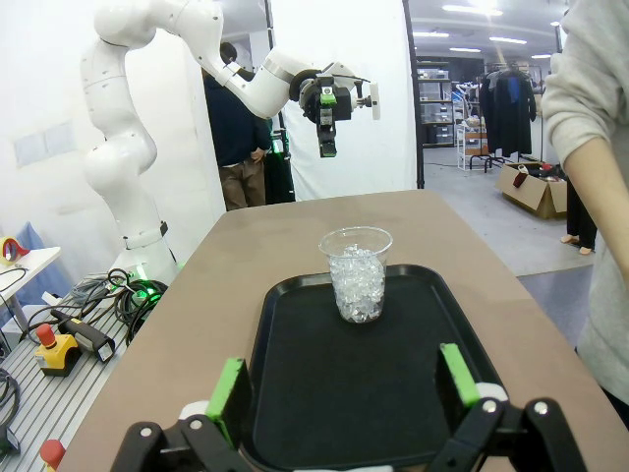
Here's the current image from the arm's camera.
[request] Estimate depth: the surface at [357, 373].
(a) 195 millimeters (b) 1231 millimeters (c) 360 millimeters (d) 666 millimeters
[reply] c
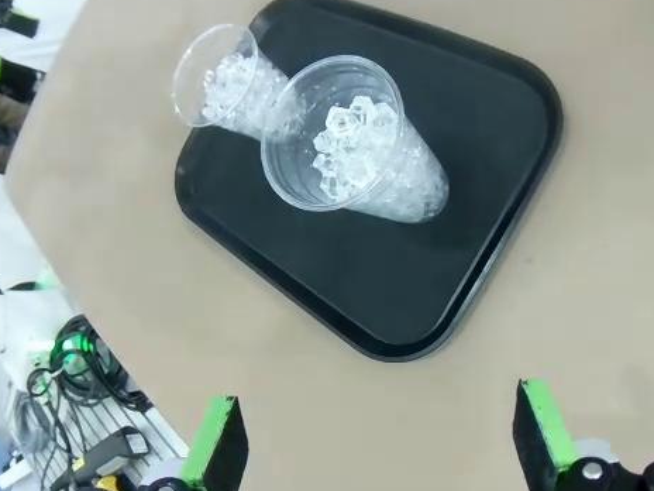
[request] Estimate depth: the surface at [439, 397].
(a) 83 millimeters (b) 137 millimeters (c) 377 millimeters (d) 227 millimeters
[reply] c
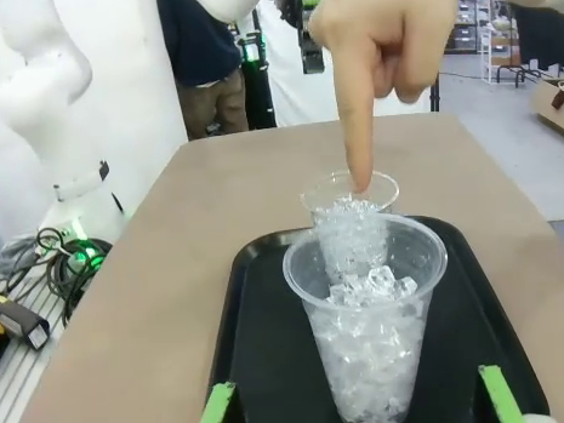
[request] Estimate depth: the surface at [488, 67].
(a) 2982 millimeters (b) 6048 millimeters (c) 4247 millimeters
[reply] c
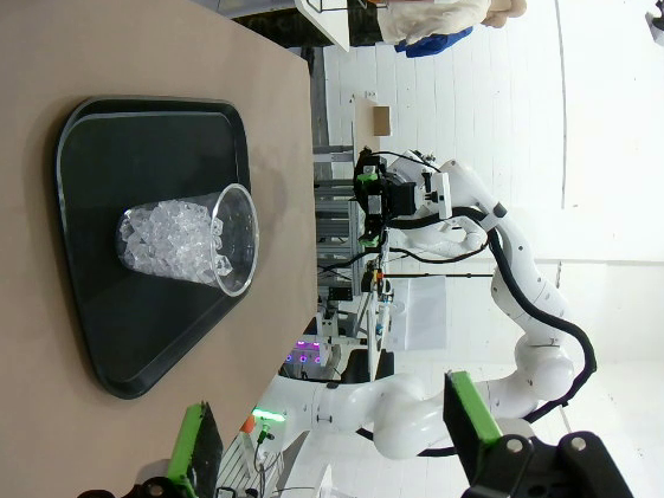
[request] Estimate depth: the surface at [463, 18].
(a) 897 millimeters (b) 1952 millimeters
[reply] b
